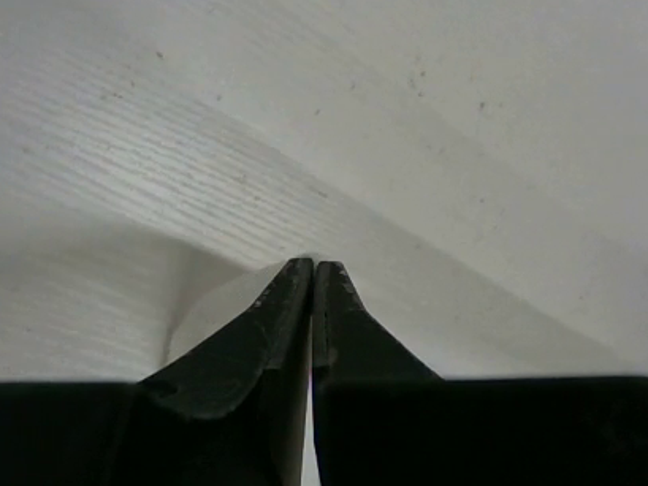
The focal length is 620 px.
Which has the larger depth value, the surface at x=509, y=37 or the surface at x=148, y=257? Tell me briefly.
The farther one is the surface at x=509, y=37.
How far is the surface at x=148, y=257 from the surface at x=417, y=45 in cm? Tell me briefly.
Around 13.9cm, point to point.
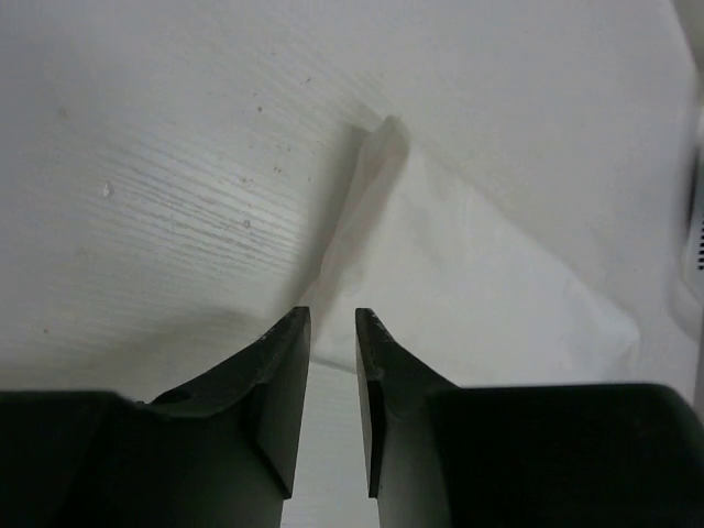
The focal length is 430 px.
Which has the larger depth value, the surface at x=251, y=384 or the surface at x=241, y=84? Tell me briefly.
The farther one is the surface at x=241, y=84.
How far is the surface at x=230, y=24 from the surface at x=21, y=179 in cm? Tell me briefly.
Around 9.1cm, point to point.
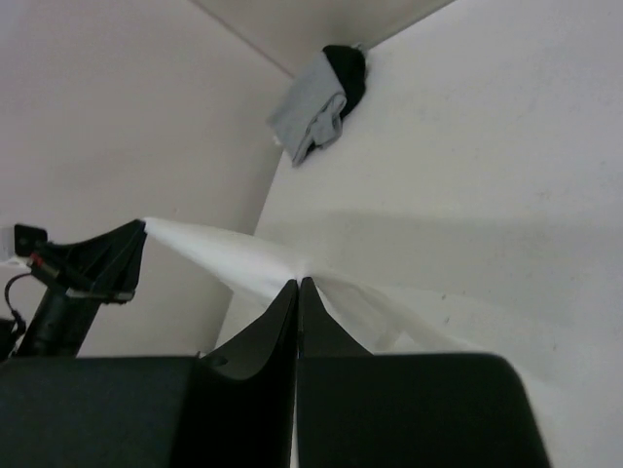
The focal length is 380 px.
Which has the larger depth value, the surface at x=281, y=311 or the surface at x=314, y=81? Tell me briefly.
The farther one is the surface at x=314, y=81.
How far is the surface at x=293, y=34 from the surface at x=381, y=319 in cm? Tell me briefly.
Around 81.4cm, point to point.
